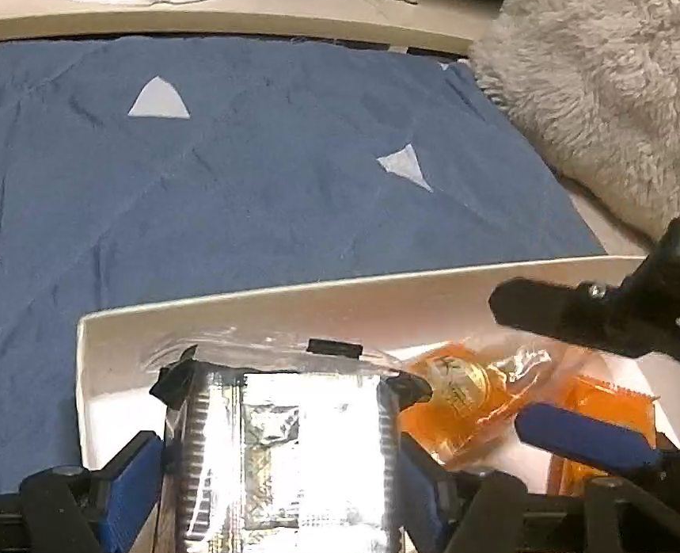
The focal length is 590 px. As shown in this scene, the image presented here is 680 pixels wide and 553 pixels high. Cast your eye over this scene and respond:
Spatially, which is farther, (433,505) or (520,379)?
(520,379)

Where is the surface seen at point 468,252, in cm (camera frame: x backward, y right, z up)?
(-33.5, 7.4, 1.4)

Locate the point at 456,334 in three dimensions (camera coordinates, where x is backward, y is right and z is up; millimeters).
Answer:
(-291, 58, -29)

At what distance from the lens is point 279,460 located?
0.12 m

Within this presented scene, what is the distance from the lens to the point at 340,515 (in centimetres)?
11.4

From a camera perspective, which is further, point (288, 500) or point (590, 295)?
point (590, 295)

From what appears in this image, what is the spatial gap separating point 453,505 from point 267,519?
0.04 meters

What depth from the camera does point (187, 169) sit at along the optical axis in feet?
1.02

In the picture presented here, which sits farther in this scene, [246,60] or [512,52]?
[512,52]

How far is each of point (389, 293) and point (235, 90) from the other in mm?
193

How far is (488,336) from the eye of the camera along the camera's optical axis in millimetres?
299

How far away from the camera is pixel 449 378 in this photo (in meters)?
0.24

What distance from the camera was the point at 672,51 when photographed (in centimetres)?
37.0

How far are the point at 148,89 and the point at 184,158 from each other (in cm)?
6.6

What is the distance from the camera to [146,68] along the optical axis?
353 millimetres

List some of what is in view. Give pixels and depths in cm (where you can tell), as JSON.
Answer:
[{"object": "long orange packet", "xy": [466, 394], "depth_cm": 23.9}, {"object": "clear-wrapped biscuit pack", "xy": [292, 442]}, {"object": "blue quilt", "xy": [39, 244], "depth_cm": 24.9}, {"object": "white box", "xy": [434, 295], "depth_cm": 26.5}]

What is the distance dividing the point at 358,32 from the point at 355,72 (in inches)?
3.26

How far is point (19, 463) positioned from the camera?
188mm
